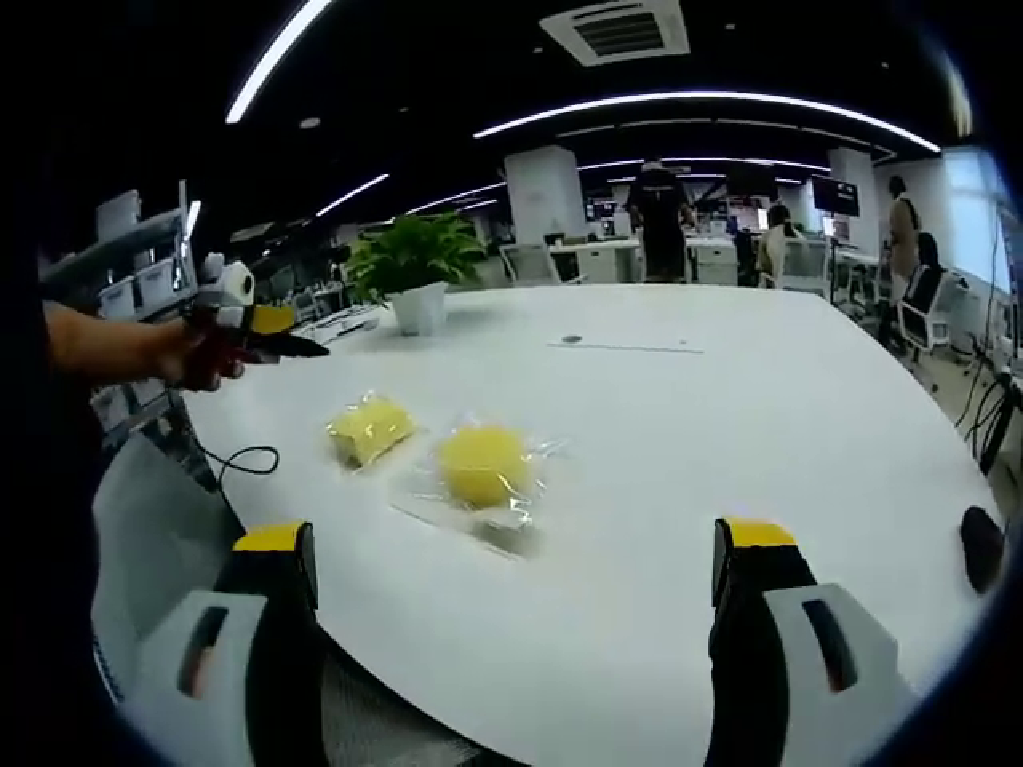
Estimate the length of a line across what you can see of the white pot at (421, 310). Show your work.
True size ≈ 13.5 cm
Edge pixels: (396, 319), (444, 305)
Size in the image = √((444 − 396)² + (319 − 305)²) = 50 px
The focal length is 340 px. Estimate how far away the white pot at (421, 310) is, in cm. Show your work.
Depth = focal length × true size / size in the image = 340 × 13.5 / 50 = 91.8 cm
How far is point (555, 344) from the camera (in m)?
0.638
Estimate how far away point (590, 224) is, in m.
5.097
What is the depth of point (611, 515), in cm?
24.8
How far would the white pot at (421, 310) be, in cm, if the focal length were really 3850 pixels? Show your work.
Depth = focal length × true size / size in the image = 3850 × 13.5 / 50 = 1039.5 cm
